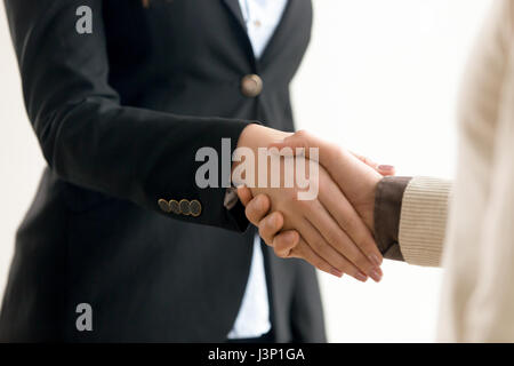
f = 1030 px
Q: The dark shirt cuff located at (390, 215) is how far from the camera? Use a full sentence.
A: The z-distance from the camera to the dark shirt cuff located at (390, 215) is 0.925 metres.
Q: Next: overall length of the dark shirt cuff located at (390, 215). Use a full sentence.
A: The longest visible dimension of the dark shirt cuff located at (390, 215) is 0.073 metres.
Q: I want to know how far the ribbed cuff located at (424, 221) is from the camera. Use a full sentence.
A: In camera coordinates, the ribbed cuff located at (424, 221) has a depth of 0.898 metres.
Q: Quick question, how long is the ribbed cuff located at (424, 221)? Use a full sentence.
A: The real-world length of the ribbed cuff located at (424, 221) comes to approximately 0.076 metres.
